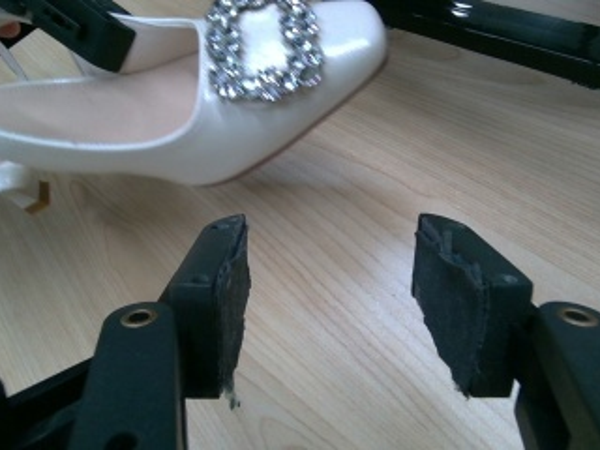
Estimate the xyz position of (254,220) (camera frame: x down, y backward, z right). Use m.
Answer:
(-0.003, -0.226, -0.025)

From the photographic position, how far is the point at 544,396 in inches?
2.55

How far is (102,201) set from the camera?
270 millimetres

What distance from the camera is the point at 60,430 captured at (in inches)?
2.36

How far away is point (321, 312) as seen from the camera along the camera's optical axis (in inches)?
7.43

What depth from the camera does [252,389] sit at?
0.588 feet

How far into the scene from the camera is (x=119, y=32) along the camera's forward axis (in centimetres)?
18.4

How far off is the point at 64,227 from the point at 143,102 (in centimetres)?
12.1

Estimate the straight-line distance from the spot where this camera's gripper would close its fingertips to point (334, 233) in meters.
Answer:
0.096

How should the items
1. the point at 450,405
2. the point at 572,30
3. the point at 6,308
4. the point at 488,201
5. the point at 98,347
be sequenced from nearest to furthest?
the point at 98,347, the point at 450,405, the point at 488,201, the point at 572,30, the point at 6,308

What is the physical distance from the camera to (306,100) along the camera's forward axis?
16.7 cm

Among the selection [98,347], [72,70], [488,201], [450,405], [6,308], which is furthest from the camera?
[72,70]

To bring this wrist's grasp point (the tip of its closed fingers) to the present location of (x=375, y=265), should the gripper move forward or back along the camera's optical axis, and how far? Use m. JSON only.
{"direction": "forward", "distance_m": 0.081}

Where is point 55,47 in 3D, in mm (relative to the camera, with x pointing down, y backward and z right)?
(-178, -406, -246)

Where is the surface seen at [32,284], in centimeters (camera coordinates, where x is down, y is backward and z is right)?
(3.6, -24.9, -16.4)

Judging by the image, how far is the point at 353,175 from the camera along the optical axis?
0.223 m

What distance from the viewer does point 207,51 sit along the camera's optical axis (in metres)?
0.156

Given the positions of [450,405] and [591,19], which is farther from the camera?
[591,19]

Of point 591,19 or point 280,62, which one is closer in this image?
point 280,62

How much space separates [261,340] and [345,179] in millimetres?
96

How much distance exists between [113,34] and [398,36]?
0.179 metres

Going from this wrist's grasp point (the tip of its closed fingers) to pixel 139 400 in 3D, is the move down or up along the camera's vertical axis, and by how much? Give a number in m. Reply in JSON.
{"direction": "down", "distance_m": 0.017}

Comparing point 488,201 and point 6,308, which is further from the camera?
point 6,308

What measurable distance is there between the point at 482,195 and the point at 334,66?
95mm

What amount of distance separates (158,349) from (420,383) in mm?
130

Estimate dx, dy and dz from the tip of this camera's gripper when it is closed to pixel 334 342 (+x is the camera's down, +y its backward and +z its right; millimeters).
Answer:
(45, -67, 7)

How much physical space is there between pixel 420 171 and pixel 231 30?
116mm
